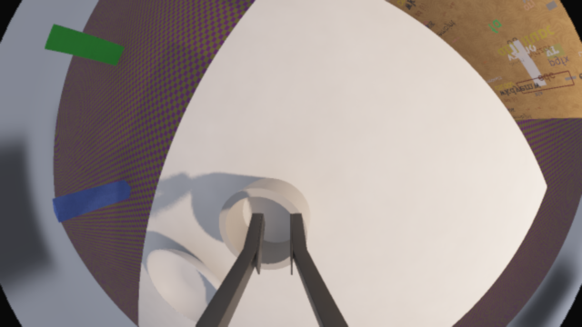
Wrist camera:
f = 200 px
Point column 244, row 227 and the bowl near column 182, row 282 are 19.9 centimeters apart.
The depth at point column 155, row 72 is 119.6 centimeters.
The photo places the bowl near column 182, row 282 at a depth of 27.1 centimeters.
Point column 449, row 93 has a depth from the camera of 17.6 centimeters.
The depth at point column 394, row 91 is 18.9 centimeters.
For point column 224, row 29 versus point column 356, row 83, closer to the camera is point column 356, row 83.
